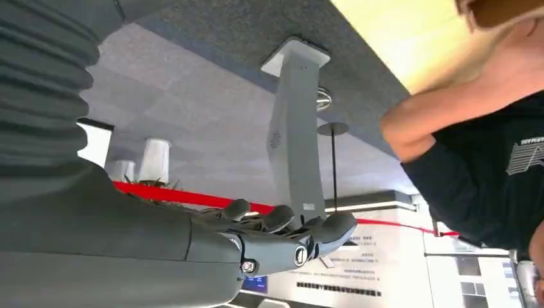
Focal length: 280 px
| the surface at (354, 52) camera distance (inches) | 59.5 |
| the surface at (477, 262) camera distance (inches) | 162.6 |
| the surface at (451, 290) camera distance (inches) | 165.0 |
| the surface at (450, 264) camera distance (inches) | 168.5 |
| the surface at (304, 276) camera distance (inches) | 198.9 |
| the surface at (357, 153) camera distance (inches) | 119.2 |
